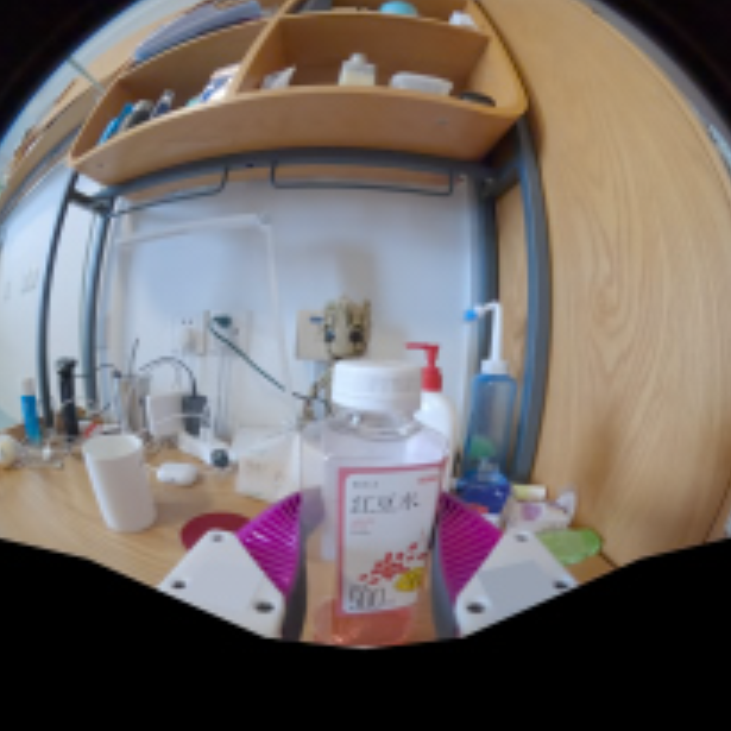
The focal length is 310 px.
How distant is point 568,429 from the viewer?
1.026 feet

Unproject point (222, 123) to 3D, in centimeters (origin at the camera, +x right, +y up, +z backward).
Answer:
(-20.1, 34.2, -29.9)

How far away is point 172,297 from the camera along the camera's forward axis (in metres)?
0.530

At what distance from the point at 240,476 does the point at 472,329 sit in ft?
1.493

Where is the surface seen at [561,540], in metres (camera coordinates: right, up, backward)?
(0.199, -0.177, -0.229)

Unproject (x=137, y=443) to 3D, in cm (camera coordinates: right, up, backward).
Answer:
(-24.6, -8.4, -26.1)

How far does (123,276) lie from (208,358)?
310 millimetres

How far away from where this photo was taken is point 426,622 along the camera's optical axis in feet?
0.561

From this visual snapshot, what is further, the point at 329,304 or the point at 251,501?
the point at 329,304

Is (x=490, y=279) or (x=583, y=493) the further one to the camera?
(x=490, y=279)

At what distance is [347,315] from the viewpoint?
0.396m

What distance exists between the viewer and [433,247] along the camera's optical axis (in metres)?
0.553

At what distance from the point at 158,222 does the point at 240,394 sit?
427mm

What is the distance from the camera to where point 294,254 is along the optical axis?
53.9 centimetres

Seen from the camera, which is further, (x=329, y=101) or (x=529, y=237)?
(x=529, y=237)

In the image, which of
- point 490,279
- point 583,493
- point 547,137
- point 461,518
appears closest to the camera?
point 461,518

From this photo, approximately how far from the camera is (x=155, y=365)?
0.533 m

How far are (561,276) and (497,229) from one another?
22.3 cm

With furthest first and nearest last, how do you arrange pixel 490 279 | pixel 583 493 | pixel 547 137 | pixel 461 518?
1. pixel 490 279
2. pixel 547 137
3. pixel 583 493
4. pixel 461 518

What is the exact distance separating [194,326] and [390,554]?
0.566 m

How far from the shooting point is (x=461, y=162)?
1.358ft

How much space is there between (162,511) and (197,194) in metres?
0.482

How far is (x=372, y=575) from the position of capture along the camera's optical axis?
10.2 cm
